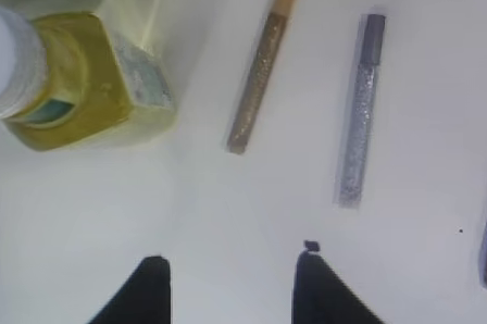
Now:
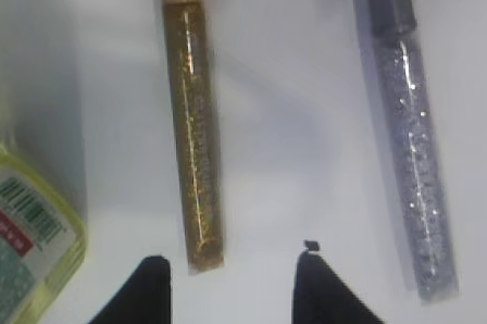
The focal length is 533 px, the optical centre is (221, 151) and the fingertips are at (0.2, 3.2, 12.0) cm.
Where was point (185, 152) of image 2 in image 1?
[251, 82]
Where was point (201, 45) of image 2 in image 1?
[280, 36]
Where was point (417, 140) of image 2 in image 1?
[363, 116]
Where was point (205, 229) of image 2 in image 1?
[244, 128]
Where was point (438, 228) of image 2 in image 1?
[360, 166]
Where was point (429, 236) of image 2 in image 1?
[354, 167]
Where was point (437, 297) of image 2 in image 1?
[347, 203]
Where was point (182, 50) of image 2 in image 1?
[270, 35]
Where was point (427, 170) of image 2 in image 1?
[363, 132]
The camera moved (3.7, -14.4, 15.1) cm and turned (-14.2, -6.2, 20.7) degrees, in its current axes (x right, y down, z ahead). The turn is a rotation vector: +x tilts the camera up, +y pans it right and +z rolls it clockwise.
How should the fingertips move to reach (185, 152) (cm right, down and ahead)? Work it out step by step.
In image 1: (251, 82)
Lens distortion: small
Corrected for the turn = (251, 82) rotated by (14.2, 6.2, -20.7) degrees = (259, -76)
Parallax in y = -76 − 152 = -228 px
Pixels from centre = -76 − 151 = -227 px
Depth = (focal length × move down − pixels from centre × move ahead) / parallax = (533 × (-14.4) − (-227) × 15.1) / (-228) = (-7675.2 − (-3427.7)) / (-228) = -4247.5 / (-228) = 18.6 cm
Right of the camera = (x − centre x) × depth / focal length = (185 − 221) × 18.6 / 533 = -1.3 cm
Down from the camera = (y − centre y) × depth / focal length = (152 − 151) × 18.6 / 533 = 0.0 cm
Offset = (right, down, depth) − fingertips = (-1.3, 0.0, 18.6) − (0.2, 3.2, 12.0) = (-1.5, -3.2, 6.6) cm
Is that point where the fingertips would close? no
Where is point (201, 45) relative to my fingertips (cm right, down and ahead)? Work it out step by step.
In image 1: (280, 36)
Lens distortion: small
Corrected for the turn = (280, 36) rotated by (14.2, 6.2, -20.7) degrees = (272, -140)
Parallax in y = -140 − 45 = -185 px
Pixels from centre = -140 − 151 = -291 px
Depth = (focal length × move down − pixels from centre × move ahead) / parallax = (533 × (-14.4) − (-291) × 15.1) / (-185) = (-7675.2 − (-4394.1)) / (-185) = -3281.1 / (-185) = 17.7 cm
Right of the camera = (x − centre x) × depth / focal length = (201 − 221) × 17.7 / 533 = -0.7 cm
Down from the camera = (y − centre y) × depth / focal length = (45 − 151) × 17.7 / 533 = -3.5 cm
Offset = (right, down, depth) − fingertips = (-0.7, -3.5, 17.7) − (0.2, 3.2, 12.0) = (-0.9, -6.7, 5.7) cm
Is that point where the fingertips would close? no
